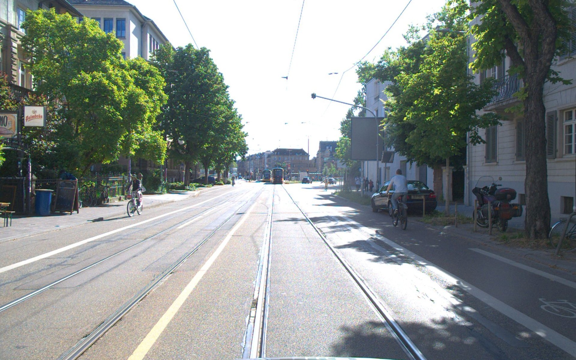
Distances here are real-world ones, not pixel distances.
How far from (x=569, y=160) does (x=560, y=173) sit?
0.74 meters

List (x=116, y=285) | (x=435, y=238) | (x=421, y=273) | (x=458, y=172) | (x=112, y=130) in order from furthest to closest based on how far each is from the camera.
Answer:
(x=458, y=172) > (x=112, y=130) > (x=435, y=238) > (x=421, y=273) > (x=116, y=285)

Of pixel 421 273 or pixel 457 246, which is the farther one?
pixel 457 246

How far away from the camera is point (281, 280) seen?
24.0 ft

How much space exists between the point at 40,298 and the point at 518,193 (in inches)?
460

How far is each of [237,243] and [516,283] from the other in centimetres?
602

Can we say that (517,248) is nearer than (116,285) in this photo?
No

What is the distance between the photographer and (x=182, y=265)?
8.35 m

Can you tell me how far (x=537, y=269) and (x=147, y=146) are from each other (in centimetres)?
2506

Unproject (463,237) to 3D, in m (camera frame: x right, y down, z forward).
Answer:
(4.47, 1.51, 12.66)

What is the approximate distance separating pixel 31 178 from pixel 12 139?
64.8 inches

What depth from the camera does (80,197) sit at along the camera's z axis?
826 inches

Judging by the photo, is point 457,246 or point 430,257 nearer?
point 430,257

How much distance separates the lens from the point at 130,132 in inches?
1044

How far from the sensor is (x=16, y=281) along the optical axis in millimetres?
7360

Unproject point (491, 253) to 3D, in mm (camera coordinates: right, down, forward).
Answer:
(4078, 1487, 9951)

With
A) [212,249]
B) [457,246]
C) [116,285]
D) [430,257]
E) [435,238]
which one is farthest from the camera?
[435,238]

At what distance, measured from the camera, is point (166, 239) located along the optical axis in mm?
11939

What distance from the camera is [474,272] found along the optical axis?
26.2ft

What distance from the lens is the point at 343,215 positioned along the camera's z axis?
1925 centimetres

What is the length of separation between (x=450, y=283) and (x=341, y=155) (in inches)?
1432

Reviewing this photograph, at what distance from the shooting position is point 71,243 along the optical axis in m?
11.6

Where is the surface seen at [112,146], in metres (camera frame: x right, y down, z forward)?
(-9.25, -1.47, 24.85)
